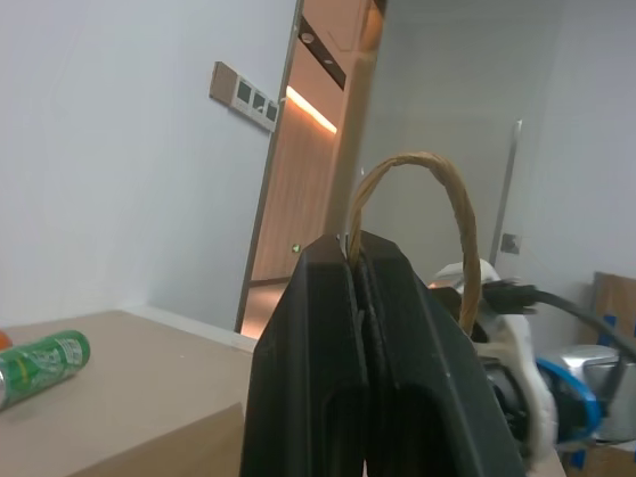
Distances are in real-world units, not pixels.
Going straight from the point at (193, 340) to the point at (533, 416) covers 67 cm.
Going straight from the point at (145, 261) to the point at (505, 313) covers 86 cm.
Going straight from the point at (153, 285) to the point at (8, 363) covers 56 cm.
